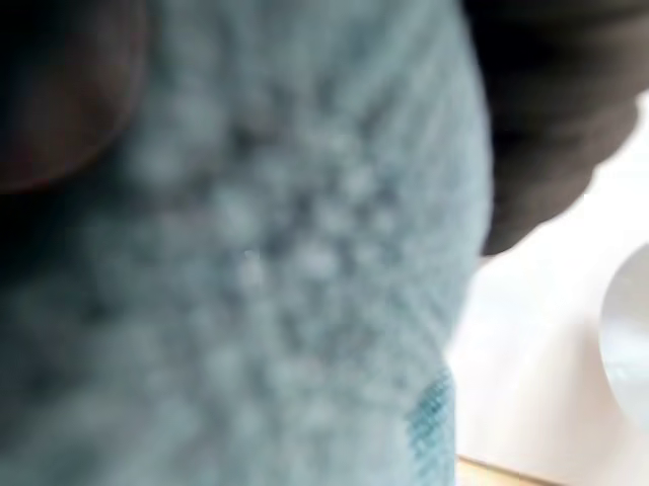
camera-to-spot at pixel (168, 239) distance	0.070 m
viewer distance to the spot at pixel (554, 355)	0.808 m
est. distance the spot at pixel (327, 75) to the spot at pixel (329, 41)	0.007 m
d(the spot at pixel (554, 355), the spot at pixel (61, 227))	1.018 m
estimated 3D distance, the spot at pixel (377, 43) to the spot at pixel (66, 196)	0.081 m
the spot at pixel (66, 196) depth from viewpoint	0.063 m
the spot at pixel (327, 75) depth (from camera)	0.078 m
